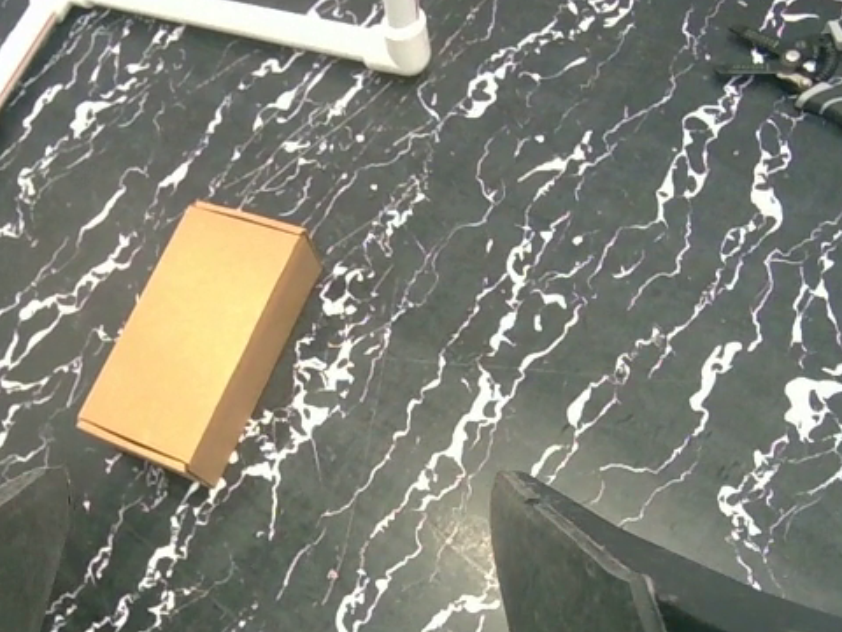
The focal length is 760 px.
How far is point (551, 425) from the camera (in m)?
0.48
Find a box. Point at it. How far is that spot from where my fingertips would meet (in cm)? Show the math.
Where the fingertips would meet: pixel (273, 486), depth ~ 14.9 cm
Box: pixel (179, 383), depth ~ 50.1 cm
Forward = object depth - fingertip depth = 50.1 - 14.9 = 35.2 cm
Right of the fingertips ~ -8.0 cm
Down from the fingertips ~ -2.6 cm
Straight-line distance = sqrt(forward**2 + right**2 + down**2) = sqrt(35.2**2 + (-8.0)**2 + (-2.6)**2) = 36.2 cm
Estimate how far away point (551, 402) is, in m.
0.49
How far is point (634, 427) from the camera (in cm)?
47.1
